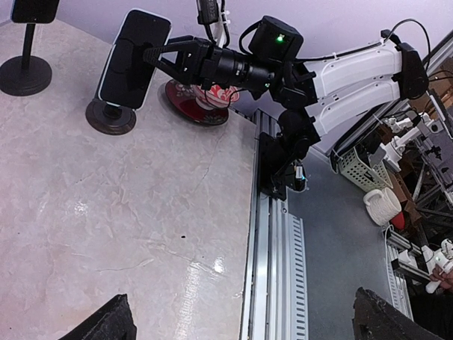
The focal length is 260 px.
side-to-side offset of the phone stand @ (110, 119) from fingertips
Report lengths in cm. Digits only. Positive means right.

-21.7

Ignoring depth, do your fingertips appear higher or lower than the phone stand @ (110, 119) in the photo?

lower

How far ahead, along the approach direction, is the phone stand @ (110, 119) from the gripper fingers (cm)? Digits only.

34.1

